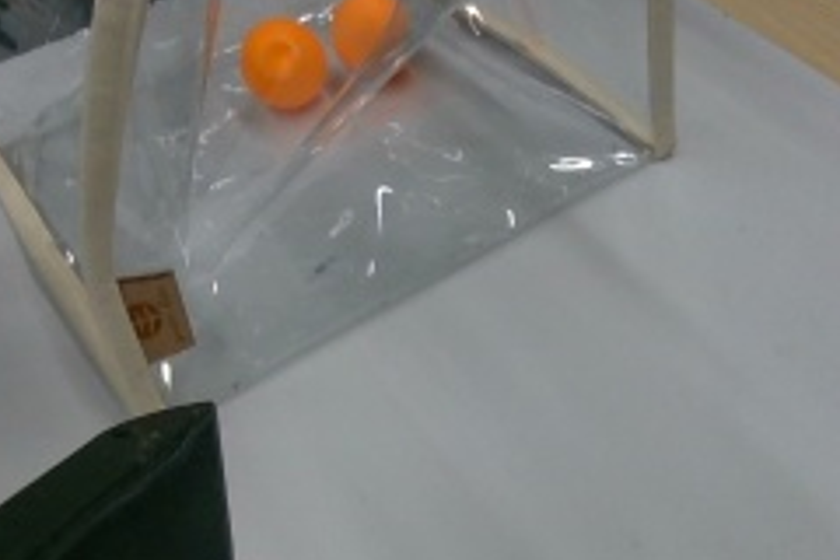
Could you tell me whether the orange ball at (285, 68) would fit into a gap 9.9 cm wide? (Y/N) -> Y.
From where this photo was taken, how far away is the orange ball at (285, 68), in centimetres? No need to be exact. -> 38 cm.
